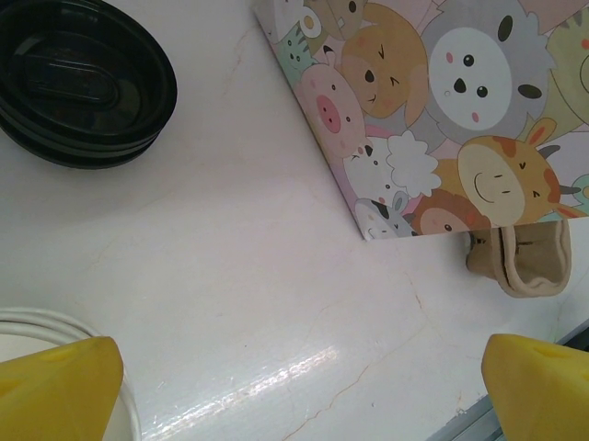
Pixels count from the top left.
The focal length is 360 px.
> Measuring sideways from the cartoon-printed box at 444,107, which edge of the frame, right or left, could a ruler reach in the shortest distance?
Right.
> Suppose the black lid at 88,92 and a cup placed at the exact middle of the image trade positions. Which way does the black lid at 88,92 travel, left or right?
Right.
